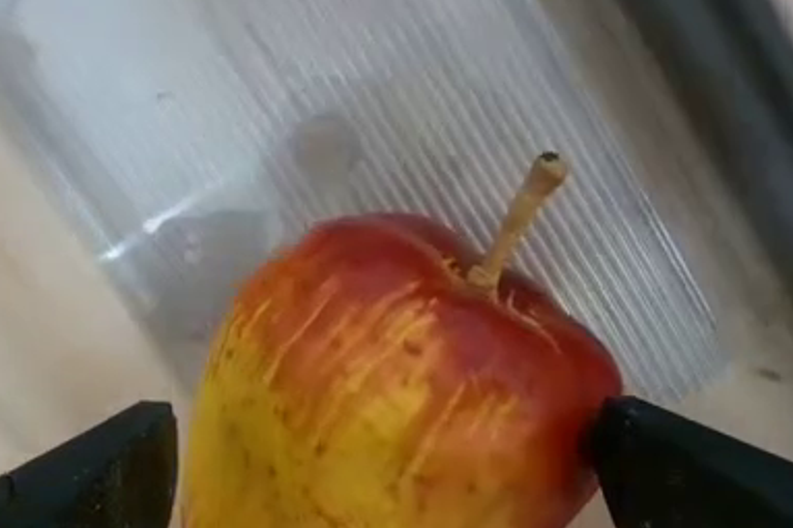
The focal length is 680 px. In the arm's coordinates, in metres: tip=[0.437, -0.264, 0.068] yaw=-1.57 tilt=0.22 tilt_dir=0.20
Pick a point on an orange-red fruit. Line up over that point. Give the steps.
Orange-red fruit: at (388, 440)
Where the gripper would land: (396, 418)
Gap right in the picture ~ -0.003 m
Gap up in the picture ~ 0.003 m
Picture right, in the arm's axes = (cos(yaw), sin(yaw)) = (cos(-1.57), sin(-1.57)) = (0.001, -1.000)
Picture up, in the arm's axes = (-sin(yaw), cos(yaw)) = (1.000, 0.001)
Move = gap right * picture right + gap up * picture up = -0.003 * (0.001, -1.000) + 0.003 * (1.000, 0.001) = (0.003, 0.003) m
Target = tip + move = (0.437, -0.264) + (0.003, 0.003) = (0.440, -0.261) m
Length of the move = sqrt(0.003**2 + 0.003**2) = 0.004 m
Lined up before moving (within 0.02 m)? 0.004 < 0.02, so yes
